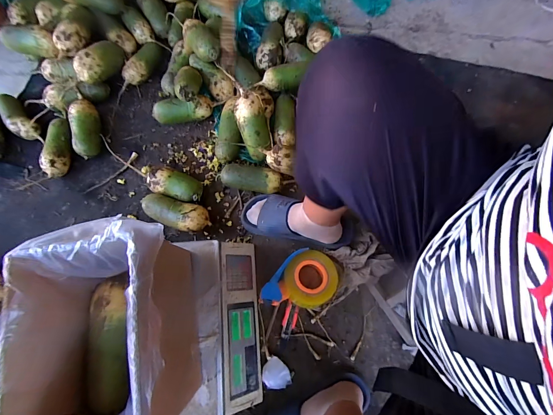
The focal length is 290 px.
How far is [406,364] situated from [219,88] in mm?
809

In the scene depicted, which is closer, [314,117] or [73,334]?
[314,117]

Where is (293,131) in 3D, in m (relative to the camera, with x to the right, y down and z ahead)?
(0.044, -0.191, 0.734)

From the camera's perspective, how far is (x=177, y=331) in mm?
535

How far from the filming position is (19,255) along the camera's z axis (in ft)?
1.150

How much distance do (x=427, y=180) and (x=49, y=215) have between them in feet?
2.731

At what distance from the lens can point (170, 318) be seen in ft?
1.799

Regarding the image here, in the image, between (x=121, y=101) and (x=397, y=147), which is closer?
(x=397, y=147)

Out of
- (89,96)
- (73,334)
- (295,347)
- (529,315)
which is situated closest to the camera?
(529,315)

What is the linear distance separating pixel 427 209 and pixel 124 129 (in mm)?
775

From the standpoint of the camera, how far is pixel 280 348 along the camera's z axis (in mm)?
652

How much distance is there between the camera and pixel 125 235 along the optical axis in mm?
352

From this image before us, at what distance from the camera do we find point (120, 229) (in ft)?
1.159

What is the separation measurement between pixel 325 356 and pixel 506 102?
0.839m

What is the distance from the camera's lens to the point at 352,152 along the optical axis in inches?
13.97

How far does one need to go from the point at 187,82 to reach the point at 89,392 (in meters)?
0.622

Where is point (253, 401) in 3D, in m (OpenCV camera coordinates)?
(-0.047, 0.408, 0.610)

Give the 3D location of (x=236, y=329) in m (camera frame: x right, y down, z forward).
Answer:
(-0.085, 0.260, 0.619)

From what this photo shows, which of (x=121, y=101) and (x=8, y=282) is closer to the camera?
(x=8, y=282)

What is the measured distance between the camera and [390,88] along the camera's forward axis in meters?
0.314

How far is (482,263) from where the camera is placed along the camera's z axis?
0.929ft

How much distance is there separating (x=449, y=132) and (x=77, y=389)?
0.575m

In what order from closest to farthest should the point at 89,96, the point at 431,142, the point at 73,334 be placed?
1. the point at 431,142
2. the point at 73,334
3. the point at 89,96
